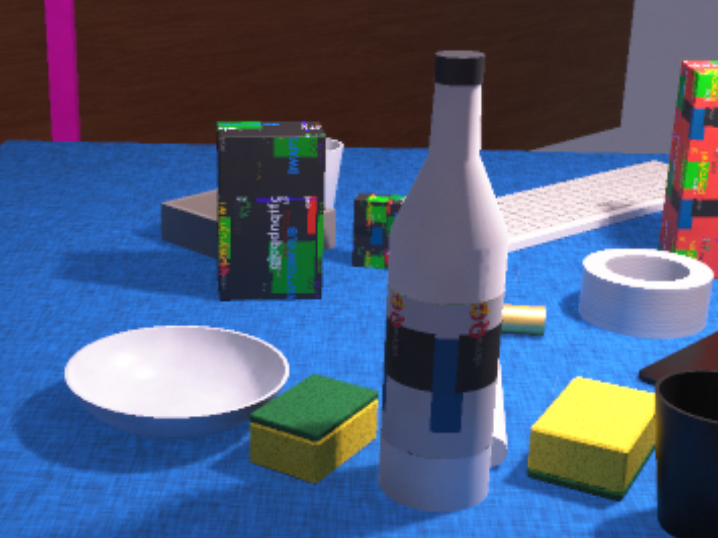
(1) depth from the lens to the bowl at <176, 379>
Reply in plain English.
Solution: Depth: 99.0 centimetres.
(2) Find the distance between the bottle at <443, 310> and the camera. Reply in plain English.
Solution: 77.6 centimetres.
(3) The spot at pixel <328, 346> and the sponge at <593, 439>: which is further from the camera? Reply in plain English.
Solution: Looks like the spot at pixel <328, 346>.
